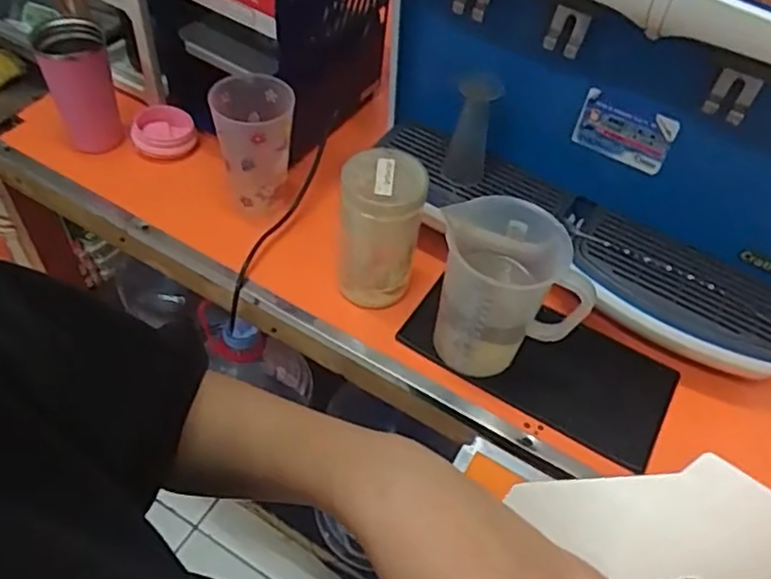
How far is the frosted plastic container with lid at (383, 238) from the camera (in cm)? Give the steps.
Edges: (385, 147), (380, 308)
Real span ≈ 17.8 cm
Span in pixels = √((385 − 380)² + (308 − 147)²) = 161 px
Focal length ≈ 650 px
Depth = focal length × real span ÷ span in pixels = 650 × 17.8 ÷ 161 = 71.9 cm
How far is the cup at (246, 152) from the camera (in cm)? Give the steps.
Edges: (234, 74), (269, 210)
Real span ≈ 17.0 cm
Span in pixels = √((269 − 234)² + (210 − 74)²) = 140 px
Depth = focal length × real span ÷ span in pixels = 650 × 17.0 ÷ 140 = 78.9 cm
